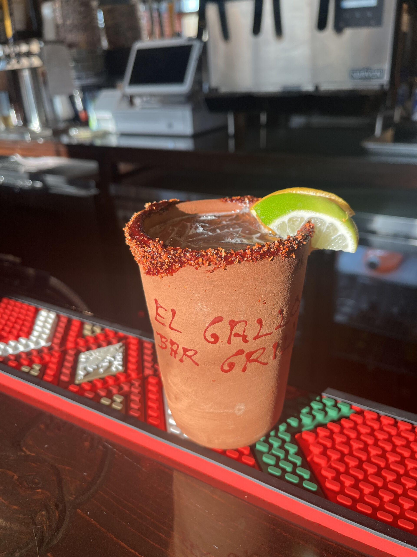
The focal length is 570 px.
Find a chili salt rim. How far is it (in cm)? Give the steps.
Position in the image: (198, 259)
Opposite edges: (128, 245), (310, 237)
Size in pixels = √((310 − 128)² + (245 − 237)²) = 182 px
Physical size ≈ 9.2 cm
Distance from the camera = focal length × physical size ÷ size in pixels = 570 × 9.2 ÷ 182 = 28.8 cm
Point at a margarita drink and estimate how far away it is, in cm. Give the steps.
Position in the image: (220, 312)
Opposite edges: (203, 201), (238, 446)
Size in pixels = √((238 − 203)² + (446 − 201)²) = 247 px
Physical size ≈ 13.6 cm
Distance from the camera = focal length × physical size ÷ size in pixels = 570 × 13.6 ÷ 247 = 31.4 cm
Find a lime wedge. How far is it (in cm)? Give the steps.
Position in the image: (313, 211)
Opposite edges: (256, 202), (356, 231)
Size in pixels = √((356 − 256)² + (231 − 202)²) = 104 px
Physical size ≈ 5.8 cm
Distance from the camera = focal length × physical size ÷ size in pixels = 570 × 5.8 ÷ 104 = 31.8 cm
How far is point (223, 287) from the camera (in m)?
0.286
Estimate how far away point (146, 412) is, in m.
0.364
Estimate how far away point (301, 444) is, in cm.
34.1
